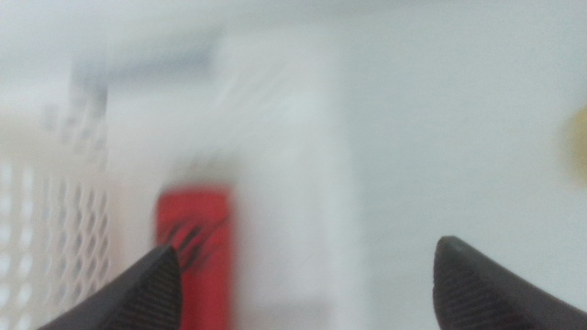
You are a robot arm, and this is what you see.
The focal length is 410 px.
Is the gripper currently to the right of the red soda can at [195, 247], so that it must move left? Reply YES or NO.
YES
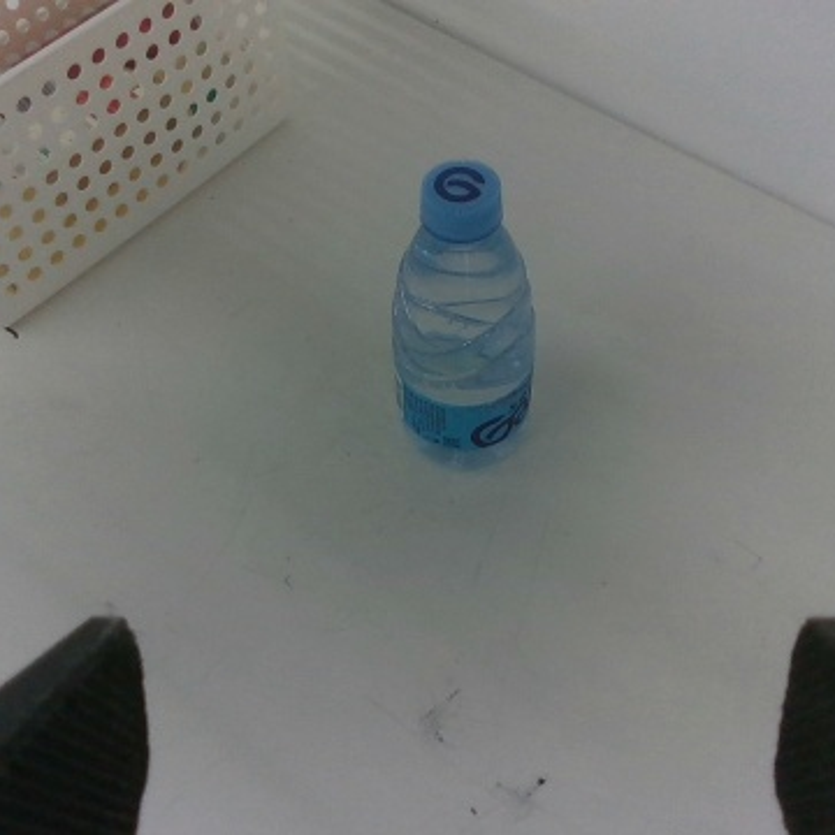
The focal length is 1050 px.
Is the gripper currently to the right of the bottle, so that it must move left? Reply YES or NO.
NO
